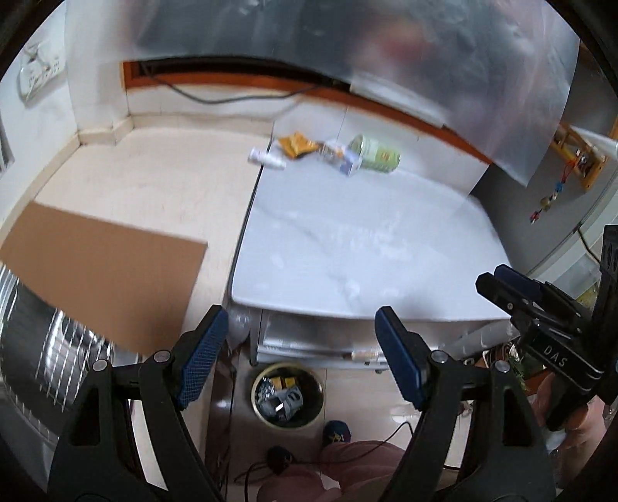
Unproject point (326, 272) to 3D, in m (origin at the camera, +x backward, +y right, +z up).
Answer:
(-0.346, 0.035, -0.042)

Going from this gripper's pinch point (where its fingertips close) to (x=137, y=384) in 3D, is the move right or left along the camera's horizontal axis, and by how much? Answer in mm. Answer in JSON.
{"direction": "left", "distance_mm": 59}

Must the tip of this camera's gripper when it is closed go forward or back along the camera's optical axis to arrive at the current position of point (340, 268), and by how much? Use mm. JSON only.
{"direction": "forward", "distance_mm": 225}

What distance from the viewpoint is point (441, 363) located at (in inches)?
2.59

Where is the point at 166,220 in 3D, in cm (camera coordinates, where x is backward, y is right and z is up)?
(-34.0, -22.3, 3.8)

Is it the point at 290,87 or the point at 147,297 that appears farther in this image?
the point at 290,87

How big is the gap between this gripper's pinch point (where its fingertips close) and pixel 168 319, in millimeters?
205

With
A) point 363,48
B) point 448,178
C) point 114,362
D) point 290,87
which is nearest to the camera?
point 114,362

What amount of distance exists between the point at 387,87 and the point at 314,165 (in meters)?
0.241

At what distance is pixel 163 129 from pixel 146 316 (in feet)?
1.708

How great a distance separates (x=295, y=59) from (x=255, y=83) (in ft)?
0.389

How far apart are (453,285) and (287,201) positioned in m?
0.352

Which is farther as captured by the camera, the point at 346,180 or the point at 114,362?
the point at 346,180

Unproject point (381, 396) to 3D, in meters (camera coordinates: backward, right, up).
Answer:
(-0.881, 0.361, -0.702)

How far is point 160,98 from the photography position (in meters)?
0.439

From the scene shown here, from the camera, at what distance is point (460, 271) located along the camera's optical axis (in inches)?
16.04

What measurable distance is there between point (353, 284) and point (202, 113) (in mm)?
522

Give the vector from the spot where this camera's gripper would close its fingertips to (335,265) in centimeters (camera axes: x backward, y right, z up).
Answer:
(-22.6, 5.0, 0.2)

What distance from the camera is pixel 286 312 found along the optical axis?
0.995 ft

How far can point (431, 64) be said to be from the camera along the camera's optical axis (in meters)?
0.327

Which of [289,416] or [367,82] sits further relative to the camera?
[289,416]

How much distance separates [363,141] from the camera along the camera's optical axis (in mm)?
501

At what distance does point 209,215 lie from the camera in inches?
14.31

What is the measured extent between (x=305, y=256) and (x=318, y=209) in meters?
0.109

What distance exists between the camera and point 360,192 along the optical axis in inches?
19.01

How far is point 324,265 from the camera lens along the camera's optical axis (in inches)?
13.88

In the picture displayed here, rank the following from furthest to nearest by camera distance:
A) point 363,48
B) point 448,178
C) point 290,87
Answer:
1. point 448,178
2. point 290,87
3. point 363,48
